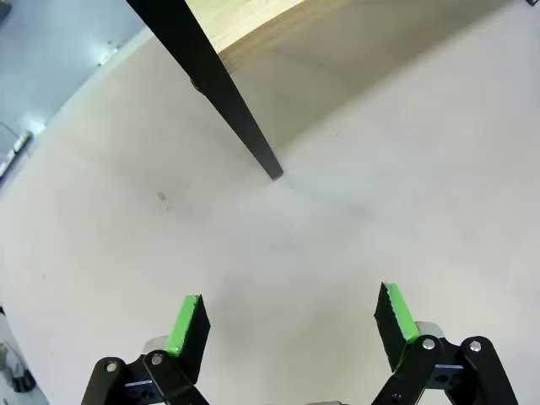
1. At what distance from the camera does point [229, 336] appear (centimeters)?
24 centimeters
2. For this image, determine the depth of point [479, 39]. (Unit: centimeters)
23 centimeters
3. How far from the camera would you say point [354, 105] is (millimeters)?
241 millimeters
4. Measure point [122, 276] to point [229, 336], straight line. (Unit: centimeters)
11 centimeters
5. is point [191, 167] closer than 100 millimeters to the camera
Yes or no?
no
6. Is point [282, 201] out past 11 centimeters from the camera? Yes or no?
yes
